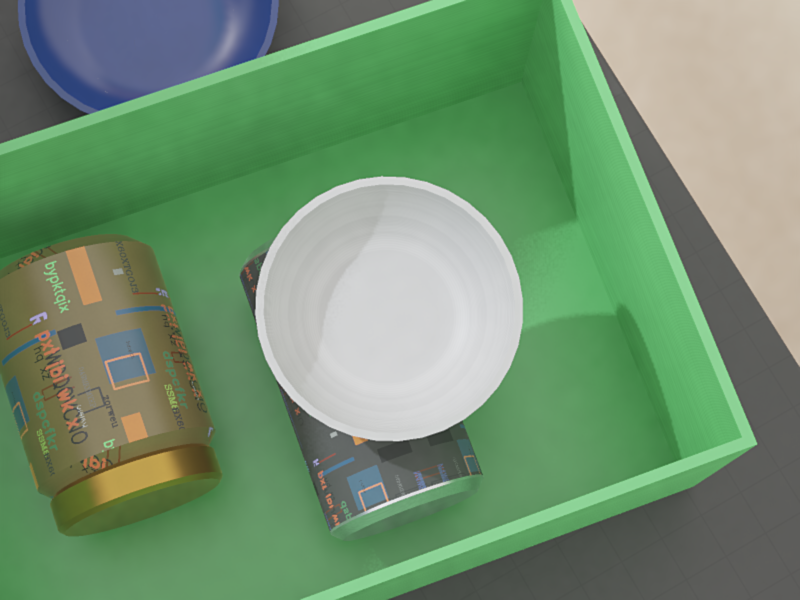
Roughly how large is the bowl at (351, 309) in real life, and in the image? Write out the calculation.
Actual size ~ 10.1 cm
Opposite edges: (256, 309), (522, 309)
Size in the image = 522 - 256 = 266 px
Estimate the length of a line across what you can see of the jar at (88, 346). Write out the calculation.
Actual size ~ 11.9 cm
Opposite edges: (54, 244), (145, 518)
Size in the image = sqrt((145 - 54)**2 + (518 - 244)**2) = 289 px
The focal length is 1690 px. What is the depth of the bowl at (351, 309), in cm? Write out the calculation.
Distance from the camera = focal length * actual size / size in the image = 1690 * 10.1 / 266 = 64.2 cm
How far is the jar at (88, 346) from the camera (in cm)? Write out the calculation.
Distance from the camera = focal length * actual size / size in the image = 1690 * 11.9 / 289 = 69.6 cm
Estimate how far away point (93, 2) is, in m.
0.765
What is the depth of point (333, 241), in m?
0.660
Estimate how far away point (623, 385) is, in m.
0.730
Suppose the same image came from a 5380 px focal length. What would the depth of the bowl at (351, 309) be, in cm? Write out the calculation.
Distance from the camera = focal length * actual size / size in the image = 5380 * 10.1 / 266 = 204.3 cm
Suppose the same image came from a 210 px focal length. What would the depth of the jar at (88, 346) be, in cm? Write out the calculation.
Distance from the camera = focal length * actual size / size in the image = 210 * 11.9 / 289 = 8.6 cm
